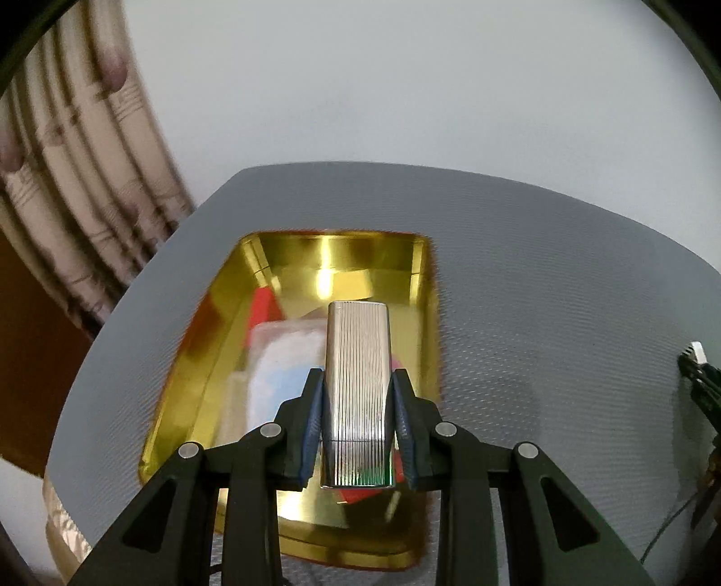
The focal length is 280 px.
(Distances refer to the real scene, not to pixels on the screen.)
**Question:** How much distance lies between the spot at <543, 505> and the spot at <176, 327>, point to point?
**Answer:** Approx. 0.313 m

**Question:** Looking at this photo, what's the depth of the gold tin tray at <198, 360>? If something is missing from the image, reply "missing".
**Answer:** Approx. 0.206 m

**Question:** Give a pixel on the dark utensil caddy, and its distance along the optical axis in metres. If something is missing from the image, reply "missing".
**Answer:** missing

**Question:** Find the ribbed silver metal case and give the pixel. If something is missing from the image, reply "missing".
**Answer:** <356, 392>

